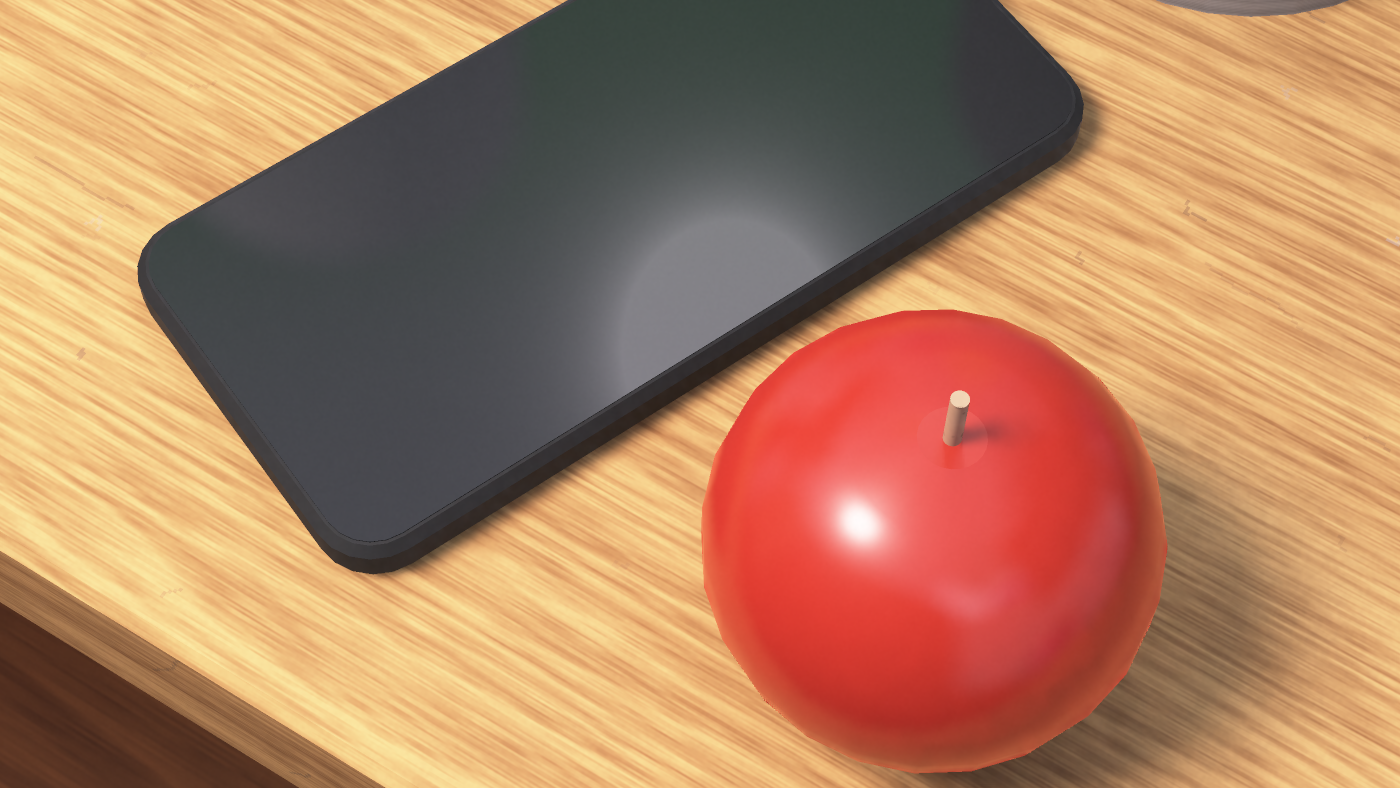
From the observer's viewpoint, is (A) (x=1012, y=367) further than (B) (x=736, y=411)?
No

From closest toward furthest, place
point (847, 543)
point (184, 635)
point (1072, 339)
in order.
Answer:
1. point (847, 543)
2. point (184, 635)
3. point (1072, 339)

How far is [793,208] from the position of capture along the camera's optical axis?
1.406 ft

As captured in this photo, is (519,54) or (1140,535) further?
(519,54)

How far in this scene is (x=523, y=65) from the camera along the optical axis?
1.448ft

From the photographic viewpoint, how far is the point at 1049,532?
34.9cm

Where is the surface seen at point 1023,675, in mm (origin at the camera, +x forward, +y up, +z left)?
(351, -36, -42)

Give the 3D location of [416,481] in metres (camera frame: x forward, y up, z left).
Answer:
(0.404, -0.013, 0.042)

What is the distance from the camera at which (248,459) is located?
414 mm

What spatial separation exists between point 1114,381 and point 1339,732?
0.065 metres

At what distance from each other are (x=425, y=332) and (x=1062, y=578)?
11.6 centimetres

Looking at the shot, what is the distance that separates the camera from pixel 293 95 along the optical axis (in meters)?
0.448

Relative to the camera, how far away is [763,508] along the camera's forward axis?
357mm

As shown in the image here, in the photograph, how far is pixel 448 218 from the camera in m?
0.427

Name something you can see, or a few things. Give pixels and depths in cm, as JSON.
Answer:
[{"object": "phone", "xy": [581, 238], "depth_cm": 42.5}]

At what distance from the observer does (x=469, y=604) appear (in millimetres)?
403

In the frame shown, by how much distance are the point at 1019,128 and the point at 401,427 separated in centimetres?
11.1

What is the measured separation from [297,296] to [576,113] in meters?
0.055
